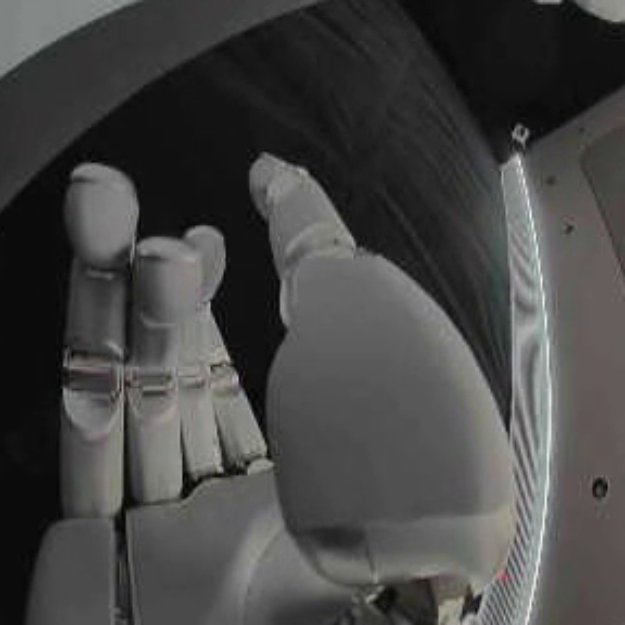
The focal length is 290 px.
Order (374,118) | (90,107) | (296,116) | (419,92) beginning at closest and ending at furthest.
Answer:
1. (90,107)
2. (296,116)
3. (374,118)
4. (419,92)

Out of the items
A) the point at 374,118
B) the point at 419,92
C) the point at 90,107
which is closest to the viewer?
the point at 90,107

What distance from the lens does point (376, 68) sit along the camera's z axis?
4.593 feet

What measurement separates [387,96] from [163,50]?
1.439 m

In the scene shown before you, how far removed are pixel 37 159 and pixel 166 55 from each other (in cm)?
17.0

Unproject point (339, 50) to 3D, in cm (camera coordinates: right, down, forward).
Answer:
(16.0, -100.8, 121.2)

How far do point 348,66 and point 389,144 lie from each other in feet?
1.201

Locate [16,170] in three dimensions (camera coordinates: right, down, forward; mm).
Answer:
(-245, -96, 153)

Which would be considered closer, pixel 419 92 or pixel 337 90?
pixel 337 90

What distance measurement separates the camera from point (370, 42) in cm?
144.6

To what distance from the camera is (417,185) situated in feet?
4.429

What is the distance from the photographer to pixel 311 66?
1042mm

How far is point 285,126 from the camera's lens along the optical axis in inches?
34.34

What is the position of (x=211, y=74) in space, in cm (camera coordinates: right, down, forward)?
(-28.7, -57.2, 73.1)

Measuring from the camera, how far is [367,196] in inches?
41.98

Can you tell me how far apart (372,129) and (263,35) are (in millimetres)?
562

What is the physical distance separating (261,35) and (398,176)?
0.746 metres

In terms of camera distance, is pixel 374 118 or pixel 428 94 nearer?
pixel 374 118

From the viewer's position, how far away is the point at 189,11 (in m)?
0.228

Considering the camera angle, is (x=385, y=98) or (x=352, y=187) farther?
(x=385, y=98)

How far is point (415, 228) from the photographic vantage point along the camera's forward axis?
1.240m

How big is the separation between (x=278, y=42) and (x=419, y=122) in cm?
98.9

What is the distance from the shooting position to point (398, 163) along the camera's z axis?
4.188 feet
